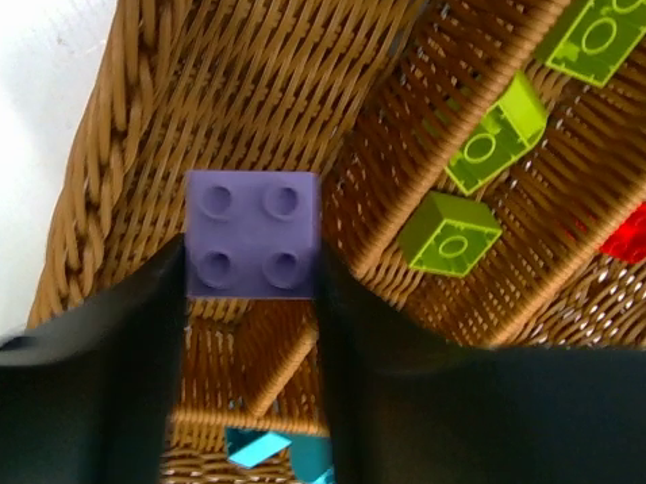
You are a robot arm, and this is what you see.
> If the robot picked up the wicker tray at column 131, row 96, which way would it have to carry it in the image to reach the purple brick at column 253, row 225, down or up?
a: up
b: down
b
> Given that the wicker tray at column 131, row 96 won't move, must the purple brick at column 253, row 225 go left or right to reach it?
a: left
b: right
a
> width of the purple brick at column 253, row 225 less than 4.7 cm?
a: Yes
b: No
a
